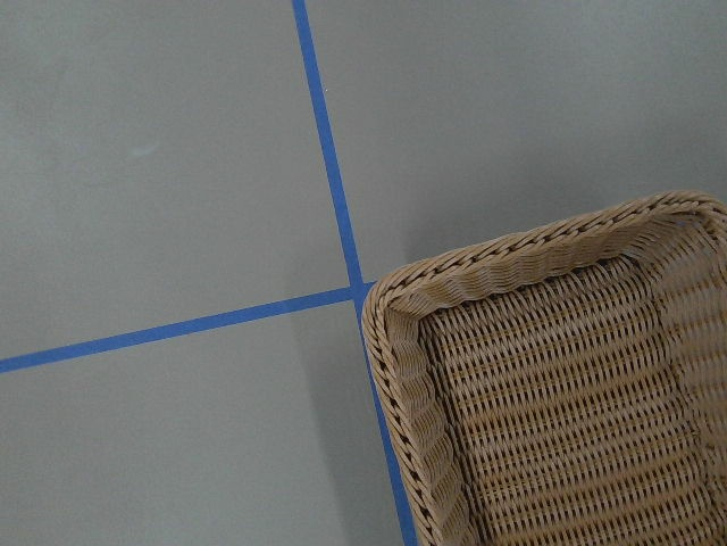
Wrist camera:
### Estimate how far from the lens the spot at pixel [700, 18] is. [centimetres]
41.3 centimetres, roughly.

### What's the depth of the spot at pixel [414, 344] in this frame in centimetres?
I'd say 37.7 centimetres.

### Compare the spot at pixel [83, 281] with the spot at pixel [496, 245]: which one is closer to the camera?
The spot at pixel [496, 245], it seems.

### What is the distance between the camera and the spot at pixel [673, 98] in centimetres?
About 40.8 centimetres from the camera.

